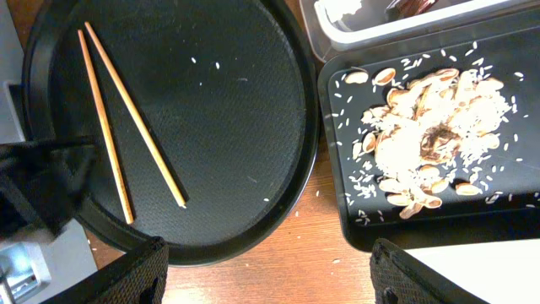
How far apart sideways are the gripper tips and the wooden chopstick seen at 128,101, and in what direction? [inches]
left 6.6 inches
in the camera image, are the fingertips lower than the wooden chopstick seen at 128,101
yes
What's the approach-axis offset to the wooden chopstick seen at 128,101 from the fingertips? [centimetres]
around 24.8 centimetres
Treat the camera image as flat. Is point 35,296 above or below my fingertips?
below
